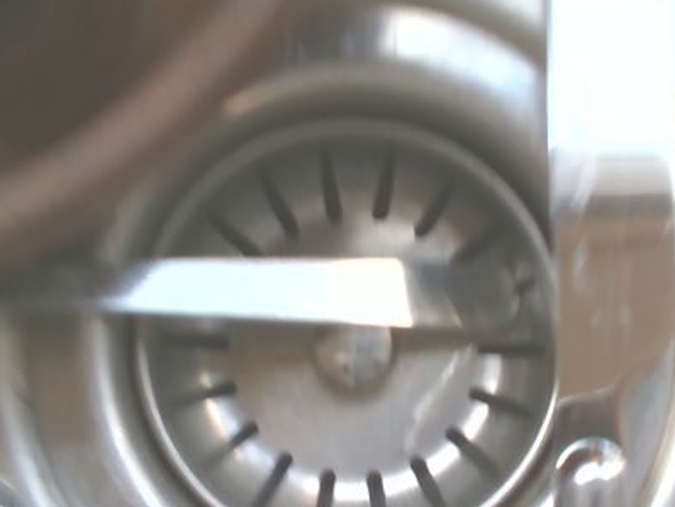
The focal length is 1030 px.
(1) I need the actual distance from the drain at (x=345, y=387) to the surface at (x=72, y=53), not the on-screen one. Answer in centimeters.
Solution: Just about 8.1 centimeters.
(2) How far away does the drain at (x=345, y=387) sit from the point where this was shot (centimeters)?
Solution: About 19.9 centimeters.
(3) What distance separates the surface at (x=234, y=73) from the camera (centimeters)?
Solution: Its depth is about 12.6 centimeters.
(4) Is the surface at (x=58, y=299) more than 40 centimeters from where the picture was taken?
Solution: No.
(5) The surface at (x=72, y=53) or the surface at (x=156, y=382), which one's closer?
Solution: The surface at (x=72, y=53) is the nearer one.
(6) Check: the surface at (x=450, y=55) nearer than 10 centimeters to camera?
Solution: No.
